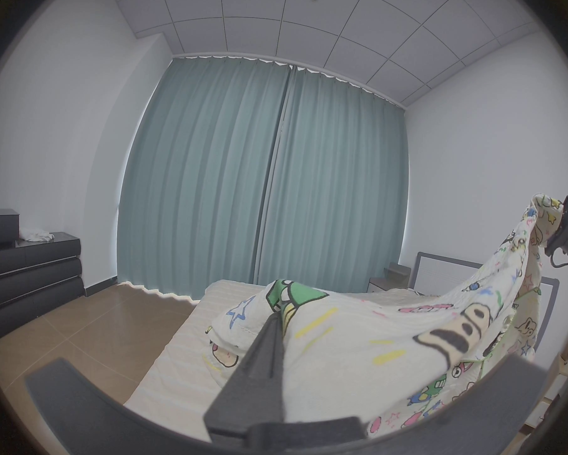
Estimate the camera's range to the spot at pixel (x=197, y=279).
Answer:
approx. 4.8 feet
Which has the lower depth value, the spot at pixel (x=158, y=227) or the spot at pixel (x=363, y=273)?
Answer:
the spot at pixel (x=158, y=227)
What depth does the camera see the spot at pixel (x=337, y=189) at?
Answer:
approx. 5.3 feet
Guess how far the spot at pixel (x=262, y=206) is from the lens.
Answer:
approx. 4.9 feet
